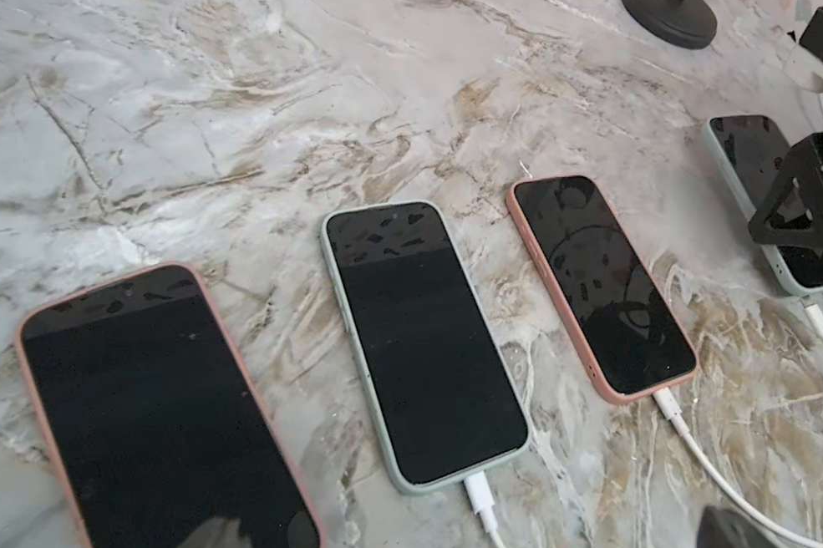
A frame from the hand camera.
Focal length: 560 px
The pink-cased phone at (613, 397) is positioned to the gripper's right.
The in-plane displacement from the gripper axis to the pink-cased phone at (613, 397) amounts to 7.5 cm right and 12.9 cm down.
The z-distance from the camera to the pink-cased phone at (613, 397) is 30.3 cm.
